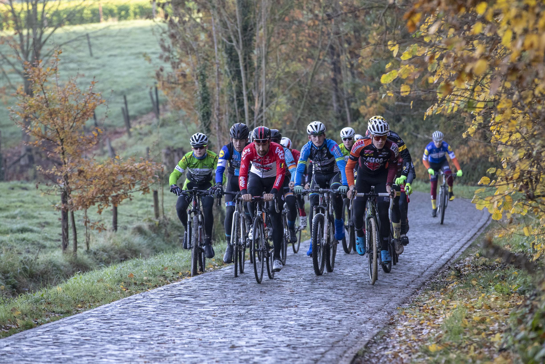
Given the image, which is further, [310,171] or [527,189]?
[310,171]

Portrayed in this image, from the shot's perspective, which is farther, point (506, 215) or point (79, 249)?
point (79, 249)

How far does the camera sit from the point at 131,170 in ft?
88.9

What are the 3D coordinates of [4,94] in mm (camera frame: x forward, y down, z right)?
(77625, -5955, -18181)

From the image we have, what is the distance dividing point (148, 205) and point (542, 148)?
1540 inches

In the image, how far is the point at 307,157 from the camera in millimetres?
20266

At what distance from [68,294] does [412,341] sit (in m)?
6.88

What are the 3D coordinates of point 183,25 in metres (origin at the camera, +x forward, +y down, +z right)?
(40.09, -5.48, -3.11)

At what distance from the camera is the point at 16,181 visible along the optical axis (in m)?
60.7

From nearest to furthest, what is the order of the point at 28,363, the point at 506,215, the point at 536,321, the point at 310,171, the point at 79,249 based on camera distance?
the point at 536,321, the point at 28,363, the point at 506,215, the point at 310,171, the point at 79,249

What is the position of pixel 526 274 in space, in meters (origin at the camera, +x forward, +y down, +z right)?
(13.99, 1.13, 3.11)

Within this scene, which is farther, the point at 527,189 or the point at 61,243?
the point at 61,243

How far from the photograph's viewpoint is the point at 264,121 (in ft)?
133

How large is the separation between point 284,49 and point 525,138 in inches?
1738

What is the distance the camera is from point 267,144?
59.0ft

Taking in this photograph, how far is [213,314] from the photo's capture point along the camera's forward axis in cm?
1359

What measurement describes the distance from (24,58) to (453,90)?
6339 cm

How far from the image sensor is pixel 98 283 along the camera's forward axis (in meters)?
17.9

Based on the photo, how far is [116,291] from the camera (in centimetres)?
1720

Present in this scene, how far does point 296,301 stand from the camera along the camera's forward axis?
14.9 metres

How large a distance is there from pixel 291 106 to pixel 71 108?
30.3 meters

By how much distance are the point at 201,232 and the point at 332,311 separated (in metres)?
6.64

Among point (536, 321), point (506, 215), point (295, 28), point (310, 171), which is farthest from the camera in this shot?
point (295, 28)
